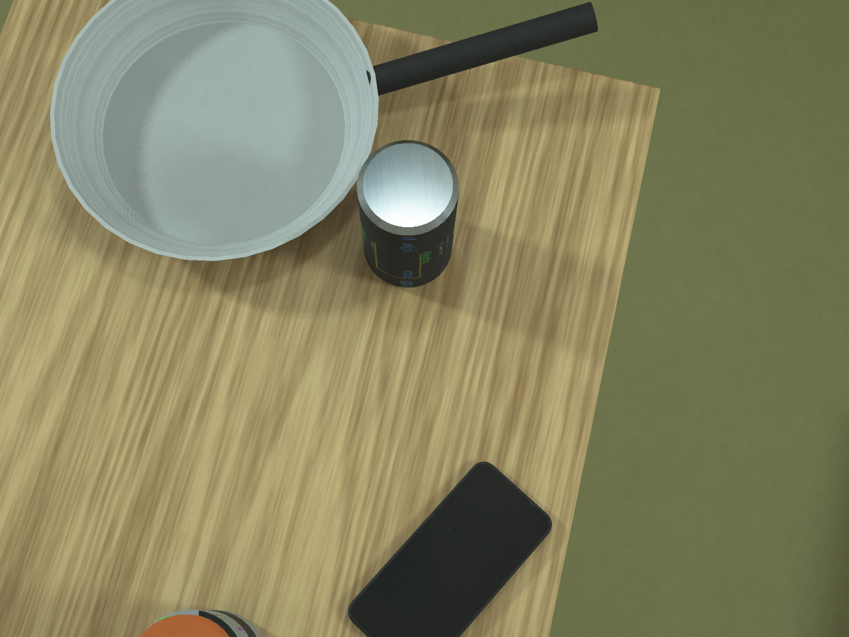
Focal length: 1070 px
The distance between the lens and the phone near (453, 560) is 0.733 metres.
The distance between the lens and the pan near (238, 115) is 0.824 metres.
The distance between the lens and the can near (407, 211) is 0.679 metres.
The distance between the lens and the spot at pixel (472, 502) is 0.743 metres.
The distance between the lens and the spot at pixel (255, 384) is 0.772 metres.
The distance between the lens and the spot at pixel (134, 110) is 0.824 metres.
